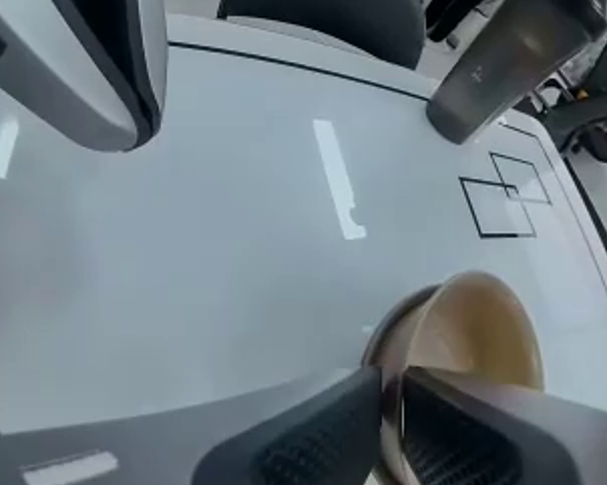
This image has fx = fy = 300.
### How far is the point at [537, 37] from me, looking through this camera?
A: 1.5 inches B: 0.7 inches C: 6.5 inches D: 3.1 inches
C

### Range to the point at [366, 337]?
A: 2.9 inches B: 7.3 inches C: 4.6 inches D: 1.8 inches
B

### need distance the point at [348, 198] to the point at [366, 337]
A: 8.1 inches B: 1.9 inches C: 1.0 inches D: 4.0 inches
D

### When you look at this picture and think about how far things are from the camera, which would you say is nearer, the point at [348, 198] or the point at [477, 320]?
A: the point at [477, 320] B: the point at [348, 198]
A

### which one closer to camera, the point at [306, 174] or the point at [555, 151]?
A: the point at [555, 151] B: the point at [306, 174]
B

